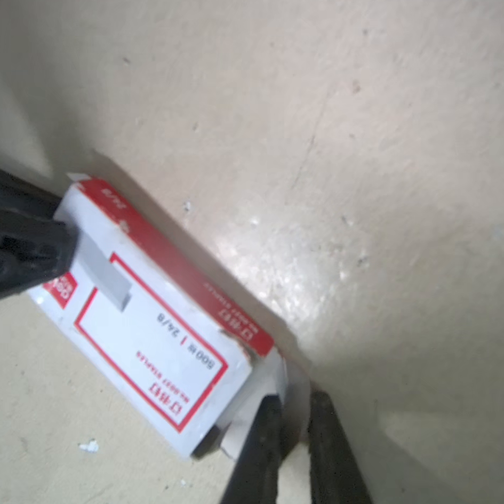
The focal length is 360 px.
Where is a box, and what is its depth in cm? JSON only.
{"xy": [189, 358], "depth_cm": 9.7}
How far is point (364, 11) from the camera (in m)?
0.08
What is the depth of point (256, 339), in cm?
9.8
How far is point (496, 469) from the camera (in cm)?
8.6
